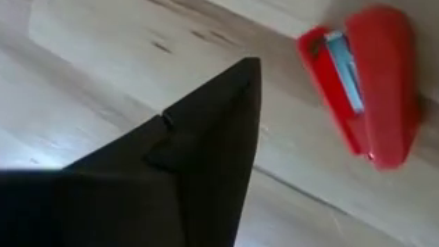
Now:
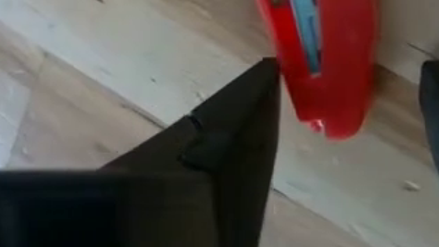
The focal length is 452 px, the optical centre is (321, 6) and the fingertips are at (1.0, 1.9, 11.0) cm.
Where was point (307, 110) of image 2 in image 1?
[359, 144]
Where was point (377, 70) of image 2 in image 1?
[421, 102]
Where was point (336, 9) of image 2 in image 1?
[372, 45]
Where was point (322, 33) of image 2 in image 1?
[359, 68]
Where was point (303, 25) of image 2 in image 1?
[345, 70]
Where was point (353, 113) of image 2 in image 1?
[399, 141]
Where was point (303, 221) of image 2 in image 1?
[365, 235]
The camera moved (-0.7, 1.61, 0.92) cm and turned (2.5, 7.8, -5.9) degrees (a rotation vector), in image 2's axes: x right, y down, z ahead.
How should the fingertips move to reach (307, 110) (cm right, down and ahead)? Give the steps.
Match in image 1: (359, 144)
Lens distortion: small
Without the rotation = (359, 144) rotated by (-2.5, -7.8, 5.9) degrees = (282, 166)
Disparity in y = 166 − 110 = 56 px
Pixels from centre = 166 − 6 = 160 px
Depth = (focal length × move down − pixels from centre × move ahead) ÷ disparity = (452 × 1.61 − 160 × 0.92) ÷ 56 = (727.72 − 147.2) ÷ 56 = 580.52 ÷ 56 = 10.4 cm
Right of the camera = (x − centre x) × depth ÷ focal length = (307 − 321) × 10.4 ÷ 452 = -0.3 cm
Down from the camera = (y − centre y) × depth ÷ focal length = (110 − 6) × 10.4 ÷ 452 = 2.4 cm
Offset = (right, down, depth) − fingertips = (-0.3, 2.4, 10.4) − (1.0, 1.9, 11.0) = (-1.3, 0.5, -0.6) cm
Would the fingertips close on that exact spot? yes
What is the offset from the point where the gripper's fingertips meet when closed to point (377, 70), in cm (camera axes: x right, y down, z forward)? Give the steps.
Match in image 1: (421, 102)
Lens distortion: small
Without the rotation = (421, 102) rotated by (-2.5, -7.8, 5.9) degrees = (348, 127)
Disparity in y = 127 − 70 = 57 px
Pixels from centre = 127 − 6 = 121 px
Depth = (focal length × move down − pixels from centre × move ahead) ÷ disparity = (452 × 1.61 − 121 × 0.92) ÷ 57 = (727.72 − 111.32) ÷ 57 = 616.4 ÷ 57 = 10.8 cm
Right of the camera = (x − centre x) × depth ÷ focal length = (377 − 321) × 10.8 ÷ 452 = 1.3 cm
Down from the camera = (y − centre y) × depth ÷ focal length = (70 − 6) × 10.8 ÷ 452 = 1.5 cm
Offset = (right, down, depth) − fingertips = (1.3, 1.5, 10.8) − (1.0, 1.9, 11.0) = (0.3, -0.4, -0.2) cm
Would the fingertips close on that exact spot? yes
